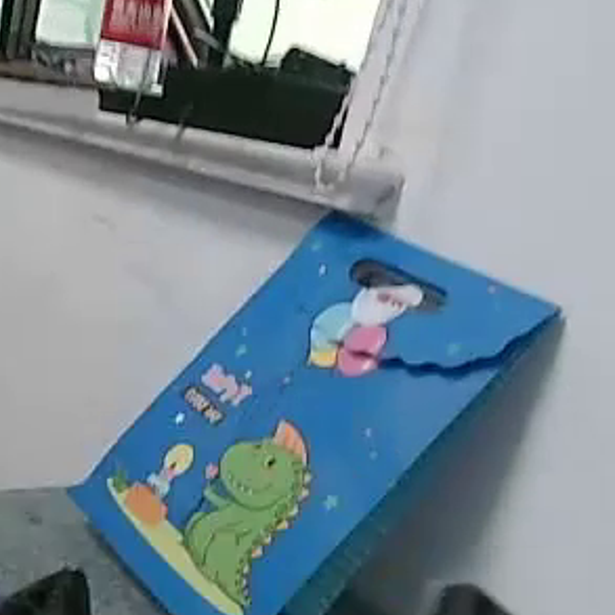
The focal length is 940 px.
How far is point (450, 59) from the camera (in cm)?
55.8
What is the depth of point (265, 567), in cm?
50.5
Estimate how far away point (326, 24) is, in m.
0.849
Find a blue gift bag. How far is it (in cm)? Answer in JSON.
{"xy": [250, 485], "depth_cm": 53.8}
